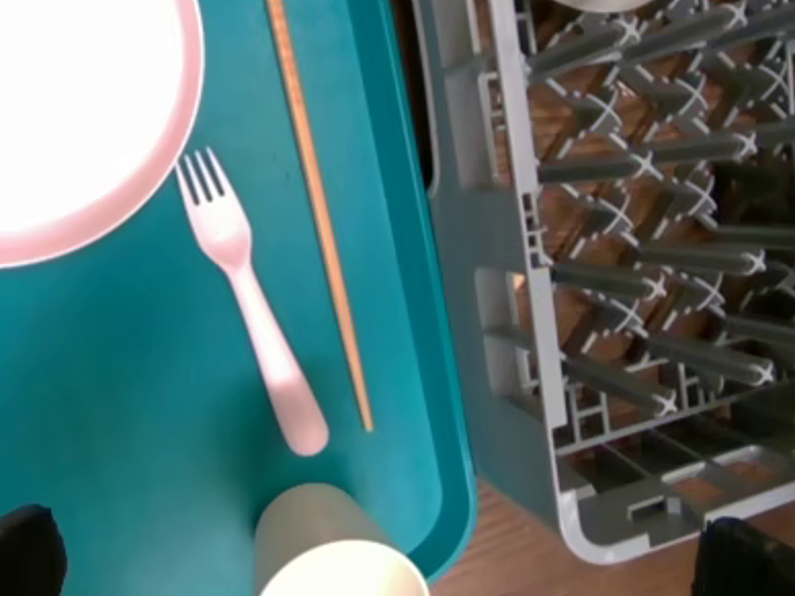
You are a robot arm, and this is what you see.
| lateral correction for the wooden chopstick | left |
